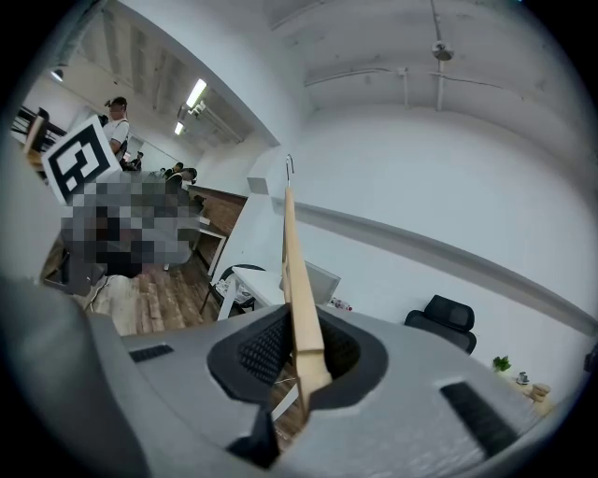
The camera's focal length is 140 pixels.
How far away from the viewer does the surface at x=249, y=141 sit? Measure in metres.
2.88 meters
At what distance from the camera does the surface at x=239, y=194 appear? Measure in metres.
2.21 meters
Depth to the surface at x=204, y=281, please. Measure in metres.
1.82 meters
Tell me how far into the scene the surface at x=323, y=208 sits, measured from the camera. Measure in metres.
1.25 meters
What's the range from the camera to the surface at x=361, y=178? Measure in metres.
1.13 meters
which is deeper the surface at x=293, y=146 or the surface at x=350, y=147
the surface at x=293, y=146
